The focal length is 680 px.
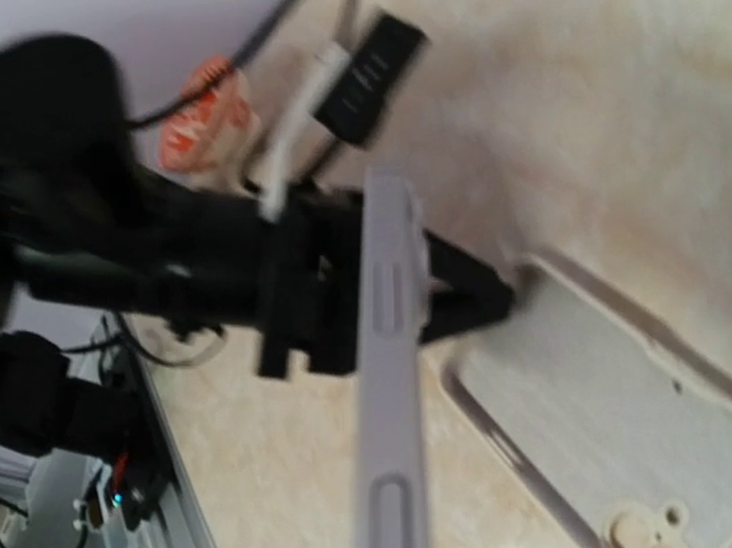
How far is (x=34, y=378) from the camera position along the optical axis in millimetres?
497

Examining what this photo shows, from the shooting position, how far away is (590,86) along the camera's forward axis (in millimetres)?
317

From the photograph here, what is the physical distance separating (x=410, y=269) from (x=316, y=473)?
0.29 meters

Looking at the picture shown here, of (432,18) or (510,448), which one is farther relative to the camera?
(432,18)

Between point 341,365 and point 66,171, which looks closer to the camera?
point 66,171

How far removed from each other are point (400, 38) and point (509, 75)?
5.41 inches

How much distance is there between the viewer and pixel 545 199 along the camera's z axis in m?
0.32

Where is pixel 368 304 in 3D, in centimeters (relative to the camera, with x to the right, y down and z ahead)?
(0.0, 0.4, 9.9)

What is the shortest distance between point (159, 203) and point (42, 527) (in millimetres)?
588

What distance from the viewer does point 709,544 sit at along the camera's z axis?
202 millimetres

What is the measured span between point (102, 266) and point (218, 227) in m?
0.05

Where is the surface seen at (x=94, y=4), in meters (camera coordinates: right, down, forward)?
(-0.270, -0.266, 0.624)

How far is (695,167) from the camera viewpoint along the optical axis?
0.26 meters

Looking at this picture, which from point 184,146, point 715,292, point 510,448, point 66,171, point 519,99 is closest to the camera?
point 66,171

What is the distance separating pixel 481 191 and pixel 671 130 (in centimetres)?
10.7

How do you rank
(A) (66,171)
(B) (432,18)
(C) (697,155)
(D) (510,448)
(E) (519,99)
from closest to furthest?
(A) (66,171), (C) (697,155), (D) (510,448), (E) (519,99), (B) (432,18)

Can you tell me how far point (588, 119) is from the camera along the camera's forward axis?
12.24 inches

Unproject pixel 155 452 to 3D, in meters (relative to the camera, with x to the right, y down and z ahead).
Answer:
(-0.165, 0.140, 0.516)

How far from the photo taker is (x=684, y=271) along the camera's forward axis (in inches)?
9.69

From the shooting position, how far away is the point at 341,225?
256 millimetres

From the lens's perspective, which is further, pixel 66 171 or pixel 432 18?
pixel 432 18

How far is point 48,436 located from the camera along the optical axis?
506mm

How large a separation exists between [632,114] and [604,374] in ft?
0.39
